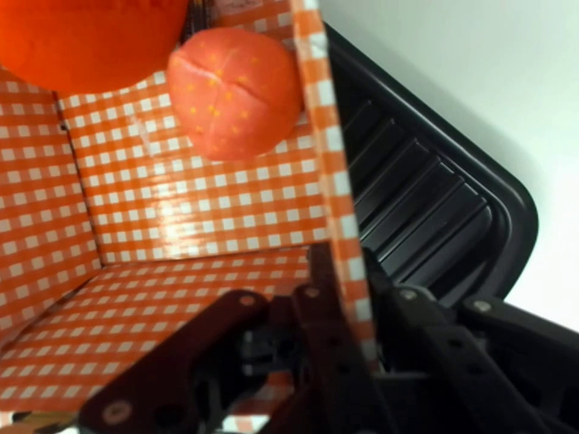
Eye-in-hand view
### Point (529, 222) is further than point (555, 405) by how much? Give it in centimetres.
12.5

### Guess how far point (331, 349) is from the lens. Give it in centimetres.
9.6

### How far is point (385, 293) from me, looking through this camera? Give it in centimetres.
13.0

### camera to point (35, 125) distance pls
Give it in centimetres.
21.9

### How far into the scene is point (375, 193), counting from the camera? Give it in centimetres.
27.0

